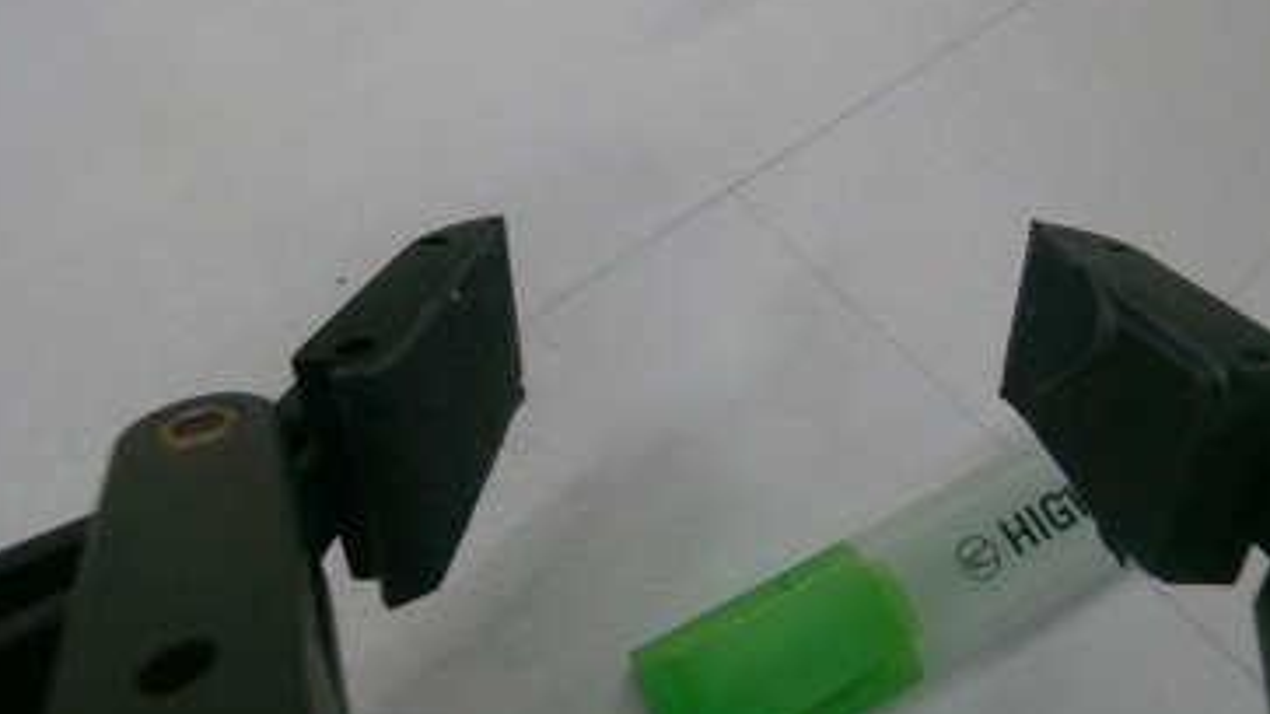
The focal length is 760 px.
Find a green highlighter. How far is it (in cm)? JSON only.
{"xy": [760, 677], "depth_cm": 11.6}
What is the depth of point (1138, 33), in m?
0.21
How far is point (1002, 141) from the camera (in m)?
0.19
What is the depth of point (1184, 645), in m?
0.13
